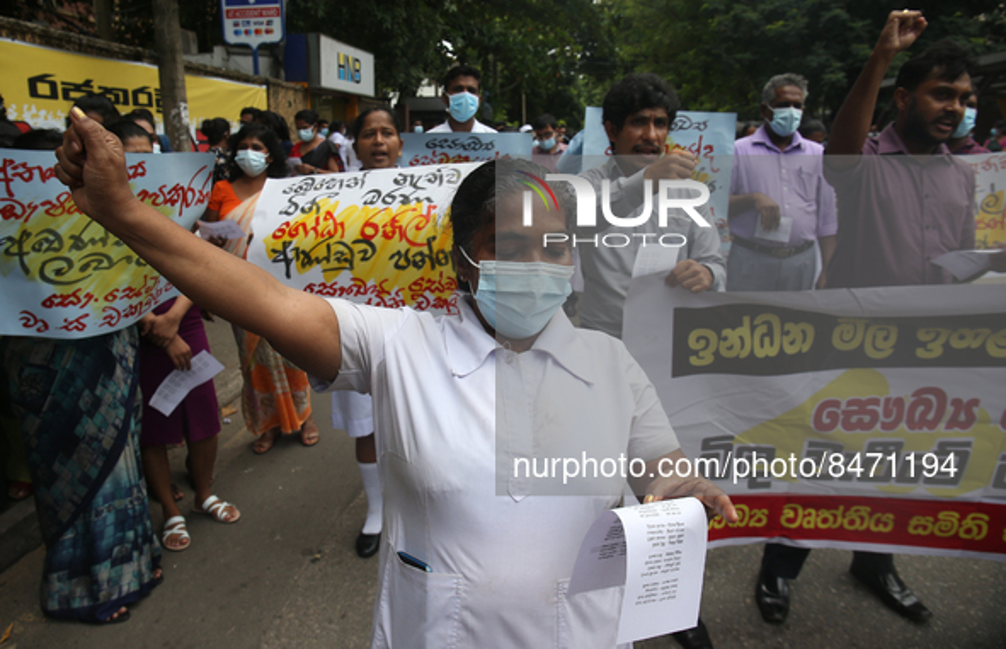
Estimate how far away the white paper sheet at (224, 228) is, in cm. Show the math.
Endpoints: (198, 232), (244, 232)
Actual size ~ 19.4 cm
Size in the image = 244 - 198 = 46 px
Focal length ~ 620 px
Depth = focal length * actual size / size in the image = 620 * 19.4 / 46 = 261.5 cm
